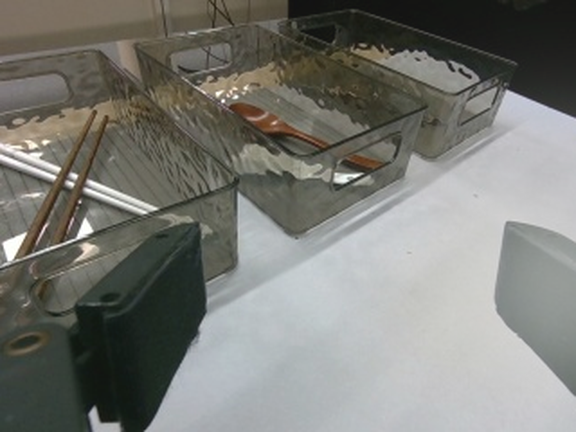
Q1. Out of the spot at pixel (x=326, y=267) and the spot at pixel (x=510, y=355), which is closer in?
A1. The spot at pixel (x=510, y=355).

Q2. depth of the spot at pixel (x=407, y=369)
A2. 232 mm.

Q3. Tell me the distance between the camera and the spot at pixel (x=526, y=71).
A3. 772 mm.

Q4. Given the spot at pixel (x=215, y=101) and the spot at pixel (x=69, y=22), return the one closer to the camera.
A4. The spot at pixel (x=215, y=101).

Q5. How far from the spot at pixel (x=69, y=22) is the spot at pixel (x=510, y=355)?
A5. 1541 mm.

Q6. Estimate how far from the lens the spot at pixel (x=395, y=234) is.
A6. 320 mm.

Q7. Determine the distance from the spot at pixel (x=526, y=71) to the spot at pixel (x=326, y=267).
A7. 754 mm.

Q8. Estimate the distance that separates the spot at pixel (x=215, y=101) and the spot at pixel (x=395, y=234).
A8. 182 mm.

